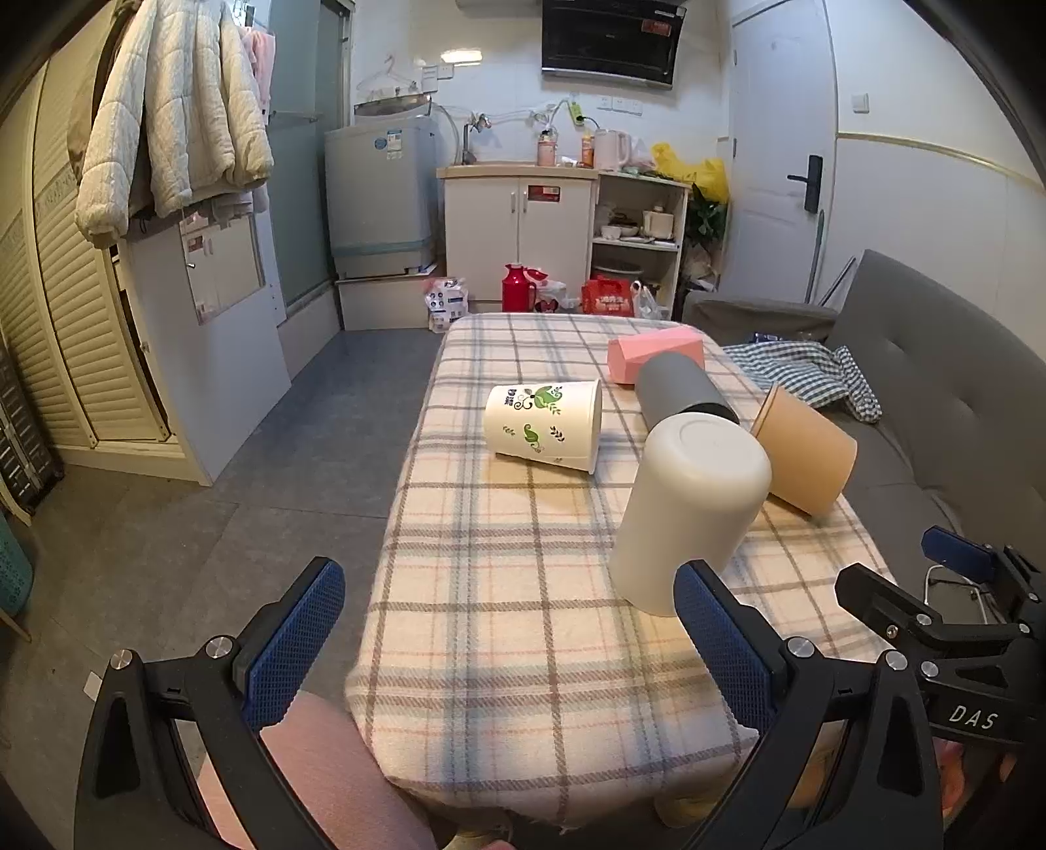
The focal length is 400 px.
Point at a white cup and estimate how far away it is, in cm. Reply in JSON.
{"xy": [542, 420], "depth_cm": 28.1}
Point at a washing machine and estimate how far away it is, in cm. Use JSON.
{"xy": [383, 214], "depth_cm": 159.6}
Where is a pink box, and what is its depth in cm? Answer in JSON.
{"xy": [626, 352], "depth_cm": 39.2}
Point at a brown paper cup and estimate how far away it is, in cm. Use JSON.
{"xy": [811, 452], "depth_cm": 23.5}
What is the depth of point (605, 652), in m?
0.194
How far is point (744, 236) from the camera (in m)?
1.612
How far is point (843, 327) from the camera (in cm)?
87.8
